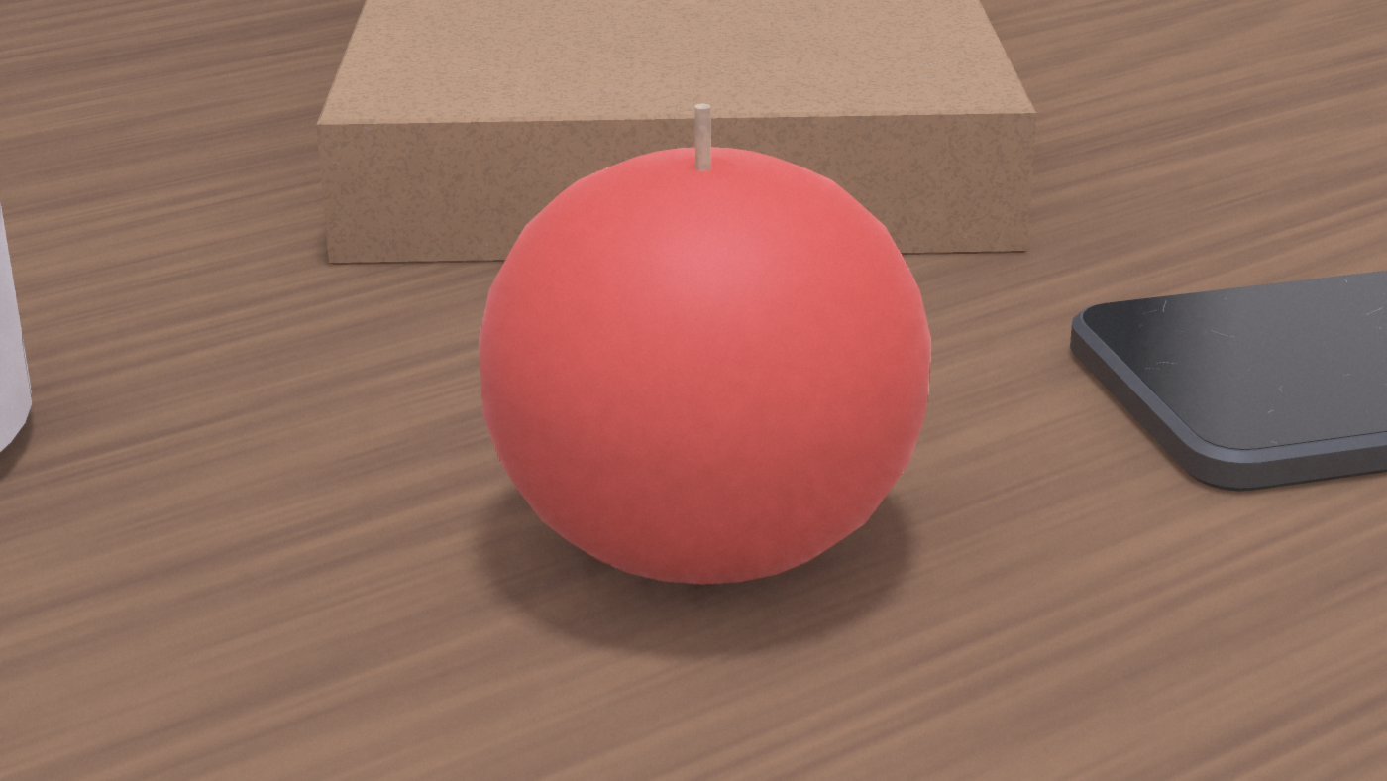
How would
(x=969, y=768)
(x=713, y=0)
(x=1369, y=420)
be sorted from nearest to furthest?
(x=969, y=768) < (x=1369, y=420) < (x=713, y=0)

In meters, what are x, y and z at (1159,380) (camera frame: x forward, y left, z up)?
(0.402, -0.087, 0.002)

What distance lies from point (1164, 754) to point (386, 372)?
182 mm

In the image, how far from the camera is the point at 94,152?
1.777ft

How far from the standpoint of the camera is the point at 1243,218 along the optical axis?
1.625 ft

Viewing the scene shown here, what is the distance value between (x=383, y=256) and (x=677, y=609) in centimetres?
15.7

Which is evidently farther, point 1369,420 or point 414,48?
point 414,48

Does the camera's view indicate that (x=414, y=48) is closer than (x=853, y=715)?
No

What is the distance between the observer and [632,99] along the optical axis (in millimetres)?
471

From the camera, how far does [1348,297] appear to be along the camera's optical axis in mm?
435

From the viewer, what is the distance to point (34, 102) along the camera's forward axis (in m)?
0.576

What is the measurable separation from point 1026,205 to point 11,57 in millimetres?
307

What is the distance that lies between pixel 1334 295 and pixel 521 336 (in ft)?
0.626

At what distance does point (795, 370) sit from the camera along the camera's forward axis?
31.7 centimetres

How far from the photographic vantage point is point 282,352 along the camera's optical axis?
1.428ft

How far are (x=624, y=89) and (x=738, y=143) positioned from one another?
0.031 meters

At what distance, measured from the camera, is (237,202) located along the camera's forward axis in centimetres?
51.0

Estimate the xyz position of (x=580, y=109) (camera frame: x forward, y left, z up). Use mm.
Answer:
(465, 25, 61)

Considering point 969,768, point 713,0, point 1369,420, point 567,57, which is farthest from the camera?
point 713,0

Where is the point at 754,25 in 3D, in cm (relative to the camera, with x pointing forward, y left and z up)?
(51.9, -1.5, 8.8)

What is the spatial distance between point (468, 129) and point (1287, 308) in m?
0.175

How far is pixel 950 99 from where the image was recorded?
469 mm

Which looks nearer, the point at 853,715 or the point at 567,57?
the point at 853,715
